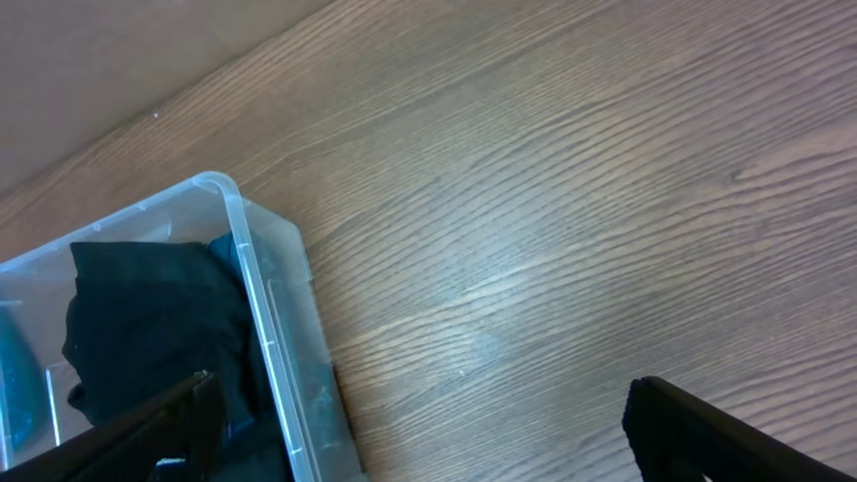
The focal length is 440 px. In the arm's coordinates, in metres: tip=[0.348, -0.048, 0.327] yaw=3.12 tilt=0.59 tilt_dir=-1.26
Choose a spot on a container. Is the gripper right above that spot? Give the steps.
Container: pixel (201, 209)
Going straight down, the gripper lands at: (499, 318)
Offset right in the image: about -0.260 m
Offset up in the image: about 0.097 m
Image right, in the arm's axes = (cos(yaw), sin(yaw)) = (cos(3.12), sin(3.12)) = (-1.000, 0.022)
Image up, in the arm's axes = (-sin(yaw), cos(yaw)) = (-0.022, -1.000)
Move = offset right * image right + offset up * image up = -0.260 * (-1.000, 0.022) + 0.097 * (-0.022, -1.000) = (0.258, -0.103) m
Goal = tip + move = (0.348, -0.048) + (0.258, -0.103) = (0.606, -0.151) m
Length of the move = sqrt(0.258^2 + (-0.103)^2) = 0.278 m
Lined up (within 0.02 m)? 0.278 >= 0.02, so no
